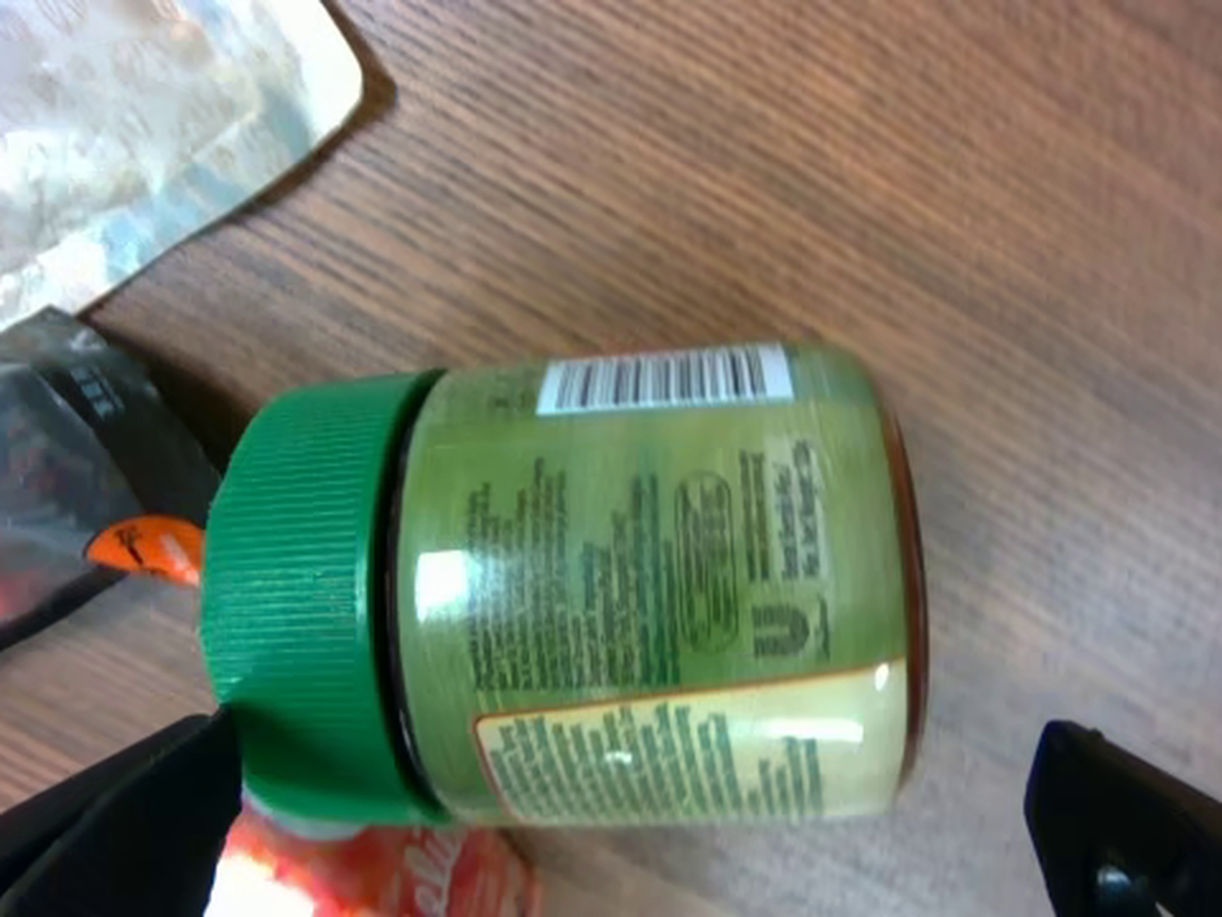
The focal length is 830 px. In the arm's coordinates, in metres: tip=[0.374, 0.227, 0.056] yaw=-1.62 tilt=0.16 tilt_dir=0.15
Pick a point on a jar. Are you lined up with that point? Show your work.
Jar: at (563, 564)
Going straight down, the gripper lands at: (629, 759)
Offset right in the picture ≈ -0.007 m
Offset up in the picture ≈ 0.025 m
Picture right, in the arm's axes = (cos(yaw), sin(yaw)) = (cos(-1.62), sin(-1.62)) = (-0.049, -0.999)
Picture up, in the arm's axes = (-sin(yaw), cos(yaw)) = (0.999, -0.049)
Move = offset right * picture right + offset up * picture up = -0.007 * (-0.049, -0.999) + 0.025 * (0.999, -0.049) = (0.025, 0.006) m
New position = tip + move = (0.374, 0.227) + (0.025, 0.006) = (0.399, 0.233) m
Distance to move = sqrt(0.025^2 + 0.006^2) = 0.026 m
Lined up (within 0.02 m)? 0.026 >= 0.02, so no
